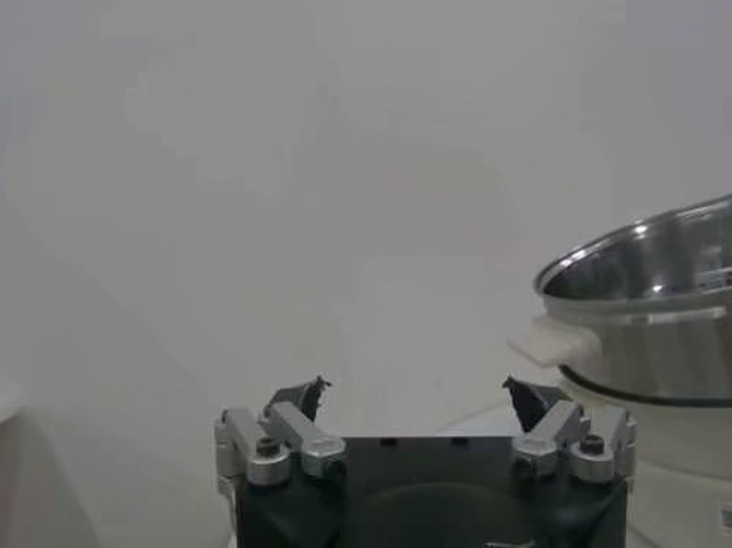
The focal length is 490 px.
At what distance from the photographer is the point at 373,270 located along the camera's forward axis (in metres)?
0.663

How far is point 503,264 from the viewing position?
672 millimetres

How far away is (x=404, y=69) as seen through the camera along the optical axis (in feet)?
2.058

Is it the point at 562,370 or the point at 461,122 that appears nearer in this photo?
the point at 562,370

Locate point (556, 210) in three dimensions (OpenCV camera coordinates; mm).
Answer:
(264, -88, 665)

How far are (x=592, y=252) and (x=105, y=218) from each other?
1.896 ft

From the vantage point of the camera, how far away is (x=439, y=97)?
0.634m

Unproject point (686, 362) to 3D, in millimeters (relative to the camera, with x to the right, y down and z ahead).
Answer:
(190, 53, 280)

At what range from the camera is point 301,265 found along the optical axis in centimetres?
65.6

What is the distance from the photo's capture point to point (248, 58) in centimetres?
61.5

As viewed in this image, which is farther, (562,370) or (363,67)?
(363,67)

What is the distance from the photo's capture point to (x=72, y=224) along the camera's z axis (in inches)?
24.82

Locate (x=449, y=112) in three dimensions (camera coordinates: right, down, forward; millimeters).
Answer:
(110, -212, 638)

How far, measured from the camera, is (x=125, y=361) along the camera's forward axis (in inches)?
25.91

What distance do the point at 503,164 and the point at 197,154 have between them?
39.8 centimetres

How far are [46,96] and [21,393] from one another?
0.380m

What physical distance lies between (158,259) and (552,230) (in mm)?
528

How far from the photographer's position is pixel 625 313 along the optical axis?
0.299 m

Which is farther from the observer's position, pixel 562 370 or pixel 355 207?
pixel 355 207

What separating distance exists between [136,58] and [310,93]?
0.213 metres

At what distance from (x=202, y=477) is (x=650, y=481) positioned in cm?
57.2
